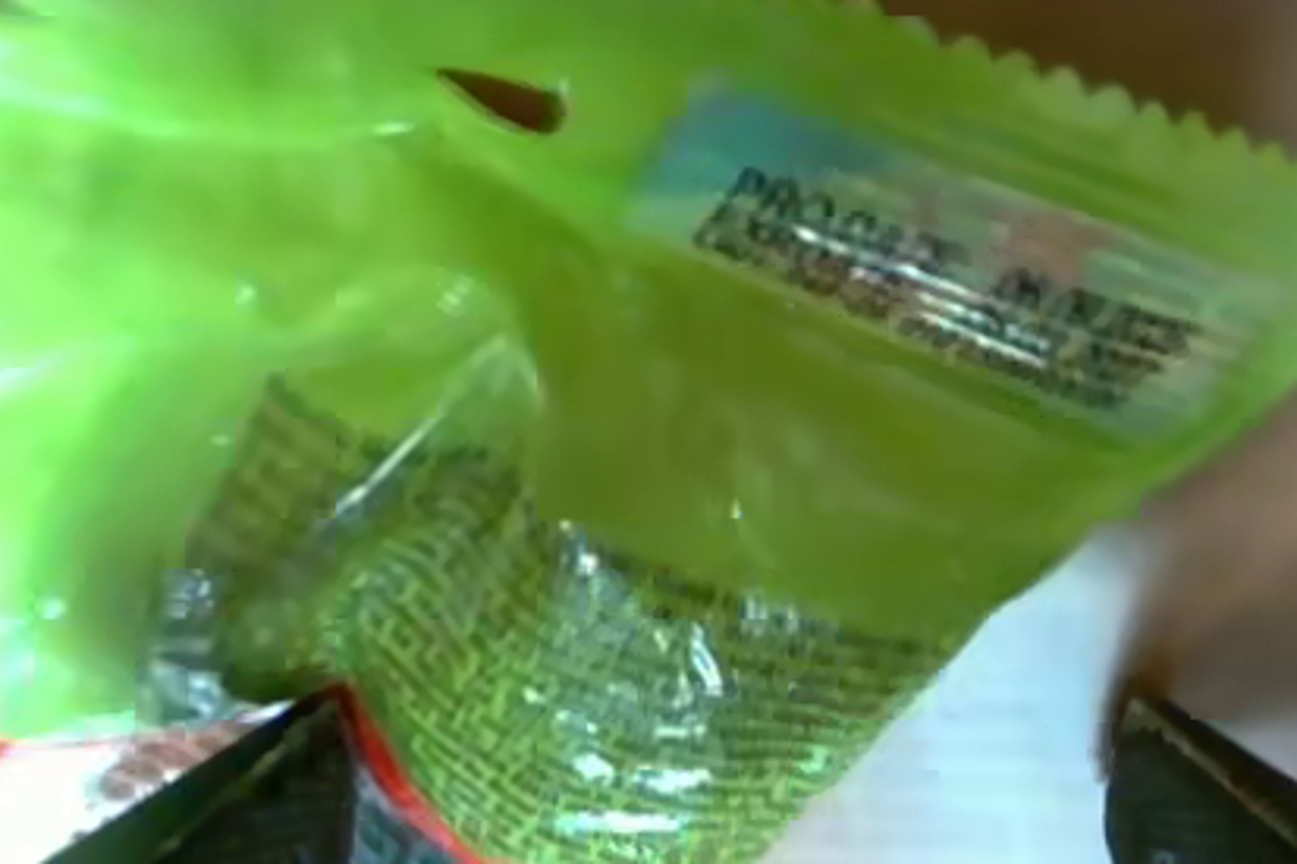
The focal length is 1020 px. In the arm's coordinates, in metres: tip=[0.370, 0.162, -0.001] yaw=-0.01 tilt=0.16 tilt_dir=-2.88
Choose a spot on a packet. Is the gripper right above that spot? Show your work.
Packet: pixel (519, 444)
Spot straight below the gripper: (727, 749)
Error right in the picture: about -0.017 m
Error up in the picture: about 0.032 m
Picture right, in the arm's axes = (cos(yaw), sin(yaw)) = (cos(-0.01), sin(-0.01)) = (1.000, -0.010)
Picture up, in the arm's axes = (-sin(yaw), cos(yaw)) = (0.010, 1.000)
Move = error right * picture right + error up * picture up = -0.017 * (1.000, -0.010) + 0.032 * (0.010, 1.000) = (-0.017, 0.032) m
Target = tip + move = (0.370, 0.162) + (-0.017, 0.032) = (0.353, 0.194) m
Distance to move = sqrt((-0.017)^2 + 0.032^2) = 0.036 m
Lined up (within 0.02 m)? 0.036 >= 0.02, so no
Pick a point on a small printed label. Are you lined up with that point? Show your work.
Small printed label: pixel (943, 256)
Spot straight below the gripper: (727, 749)
Error right in the picture: about 0.016 m
Error up in the picture: about 0.048 m
Picture right, in the arm's axes = (cos(yaw), sin(yaw)) = (cos(-0.01), sin(-0.01)) = (1.000, -0.010)
Picture up, in the arm's axes = (-sin(yaw), cos(yaw)) = (0.010, 1.000)
Move = error right * picture right + error up * picture up = 0.016 * (1.000, -0.010) + 0.048 * (0.010, 1.000) = (0.016, 0.048) m
Target = tip + move = (0.370, 0.162) + (0.016, 0.048) = (0.386, 0.210) m
Distance to move = sqrt(0.016^2 + 0.048^2) = 0.051 m
Lined up (within 0.02 m)? 0.051 >= 0.02, so no
